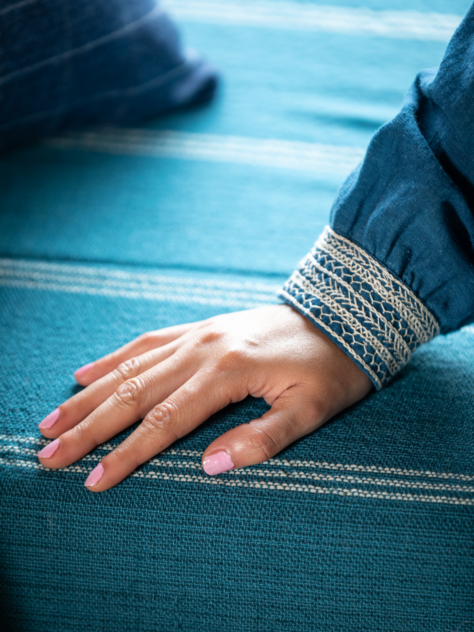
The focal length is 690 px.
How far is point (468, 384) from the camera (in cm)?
38.8
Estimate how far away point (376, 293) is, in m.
0.362
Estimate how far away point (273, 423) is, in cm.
34.8
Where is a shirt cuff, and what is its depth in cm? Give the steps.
Pixel: (359, 306)
Endpoints: (306, 256), (410, 354)
Size in pixels = sqrt((410 - 306)^2 + (354 - 256)^2) = 143 px
Physical size ≈ 7.5 cm
Distance from the camera = focal length * physical size / size in pixels = 690 * 7.5 / 143 = 36.2 cm
